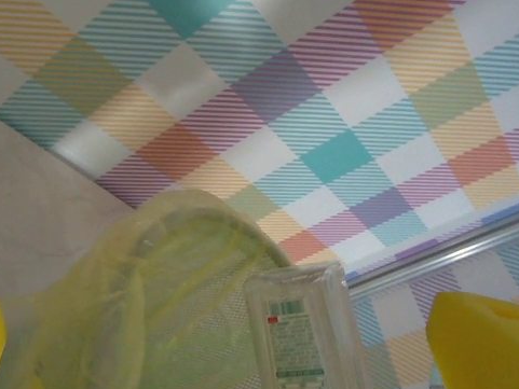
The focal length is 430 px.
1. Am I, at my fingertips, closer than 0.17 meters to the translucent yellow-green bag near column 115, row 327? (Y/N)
Y.
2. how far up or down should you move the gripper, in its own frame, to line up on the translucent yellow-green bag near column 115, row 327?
0.058 meters down.
